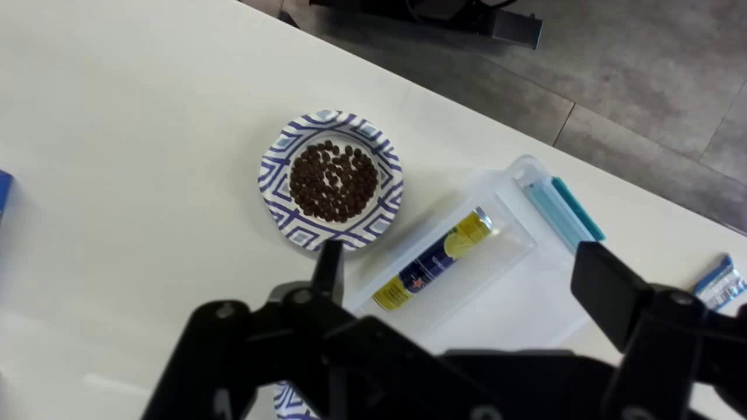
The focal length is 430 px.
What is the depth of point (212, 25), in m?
0.441
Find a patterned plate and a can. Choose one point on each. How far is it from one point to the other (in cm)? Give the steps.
Patterned plate: pixel (341, 127), depth: about 44.7 cm
Can: pixel (470, 231), depth: about 43.5 cm
Difference in the image plane: about 17.1 cm
Depth difference = 44.7 - 43.5 = 1.2 cm
Straight-line distance = sqrt(difference in the image plane^2 + depth difference^2) = sqrt(17.1^2 + 1.2^2) = 17.1 cm
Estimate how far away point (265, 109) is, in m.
0.461
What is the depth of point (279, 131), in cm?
46.6
